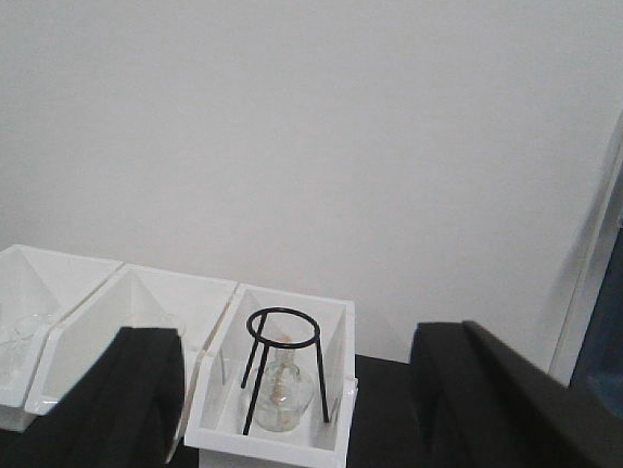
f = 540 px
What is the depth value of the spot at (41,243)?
0.796 m.
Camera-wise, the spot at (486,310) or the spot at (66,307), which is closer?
The spot at (66,307).
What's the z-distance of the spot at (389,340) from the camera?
0.791 m.
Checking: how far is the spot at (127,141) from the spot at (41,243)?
0.215 m.
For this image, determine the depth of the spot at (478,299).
0.757 m.
